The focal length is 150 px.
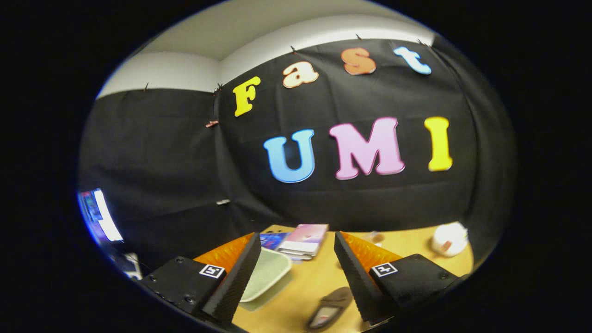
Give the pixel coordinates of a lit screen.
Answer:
[99,218]

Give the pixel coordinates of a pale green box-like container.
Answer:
(267, 276)

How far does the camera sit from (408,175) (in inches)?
25.06

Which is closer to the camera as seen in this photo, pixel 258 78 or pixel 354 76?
pixel 354 76

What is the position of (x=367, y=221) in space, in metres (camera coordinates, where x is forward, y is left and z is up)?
(0.769, -0.389, -0.324)

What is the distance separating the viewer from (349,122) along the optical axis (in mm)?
725

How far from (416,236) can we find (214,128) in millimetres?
1691

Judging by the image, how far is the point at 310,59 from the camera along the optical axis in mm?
718

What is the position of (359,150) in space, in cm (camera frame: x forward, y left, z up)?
(73.0, -30.5, 13.0)

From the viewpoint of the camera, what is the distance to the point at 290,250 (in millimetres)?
548

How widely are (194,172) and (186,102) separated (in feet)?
2.340

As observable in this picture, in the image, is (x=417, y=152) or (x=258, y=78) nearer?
(x=417, y=152)

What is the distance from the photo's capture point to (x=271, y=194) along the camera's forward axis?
104.1 cm

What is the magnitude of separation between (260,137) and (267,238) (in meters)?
0.736

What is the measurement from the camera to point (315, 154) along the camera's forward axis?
842 mm

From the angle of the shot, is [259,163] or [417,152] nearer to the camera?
[417,152]

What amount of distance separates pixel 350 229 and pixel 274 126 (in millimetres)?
877

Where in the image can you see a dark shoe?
[331, 307]

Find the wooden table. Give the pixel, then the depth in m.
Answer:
(407, 249), 0.439 m

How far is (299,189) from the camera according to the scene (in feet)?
3.044

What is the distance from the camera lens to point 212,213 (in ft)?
3.331
